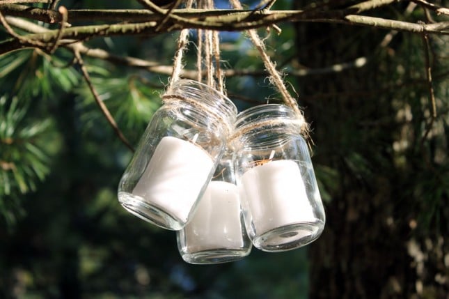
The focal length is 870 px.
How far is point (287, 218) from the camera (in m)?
0.657
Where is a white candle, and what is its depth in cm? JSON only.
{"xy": [175, 176], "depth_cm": 64.8}
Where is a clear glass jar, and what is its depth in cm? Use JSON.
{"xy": [177, 155], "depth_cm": 65.5}
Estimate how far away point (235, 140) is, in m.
0.707
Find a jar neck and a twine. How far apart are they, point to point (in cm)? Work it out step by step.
Jar neck: pixel (203, 101), depth ≈ 67.3 cm
Twine: pixel (200, 108), depth ≈ 67.5 cm
Difference across the image ≈ 0.6 cm
Depth difference = 67.5 − 67.3 = 0.2 cm
Distance = √(difference across the image² + depth difference²) = √(0.6² + 0.2²) = 0.6 cm
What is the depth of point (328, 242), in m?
1.124
